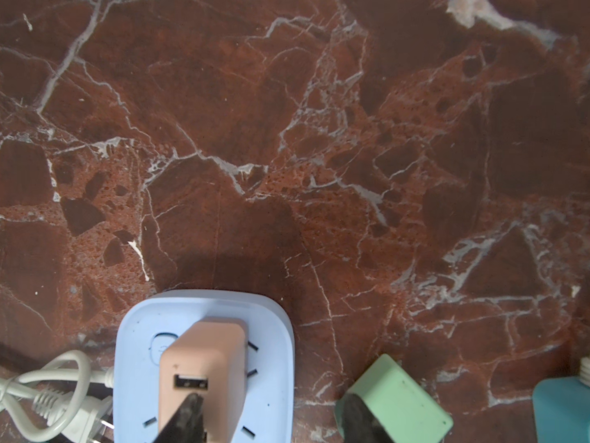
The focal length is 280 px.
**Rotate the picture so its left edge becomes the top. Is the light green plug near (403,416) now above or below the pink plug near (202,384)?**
Below.

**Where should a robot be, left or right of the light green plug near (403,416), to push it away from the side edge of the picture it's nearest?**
Right.

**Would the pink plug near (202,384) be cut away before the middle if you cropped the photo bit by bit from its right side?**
No.

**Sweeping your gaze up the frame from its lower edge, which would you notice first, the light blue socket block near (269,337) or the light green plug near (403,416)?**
The light green plug.

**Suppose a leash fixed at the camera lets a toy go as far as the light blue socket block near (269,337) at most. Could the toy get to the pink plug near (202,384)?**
Yes.

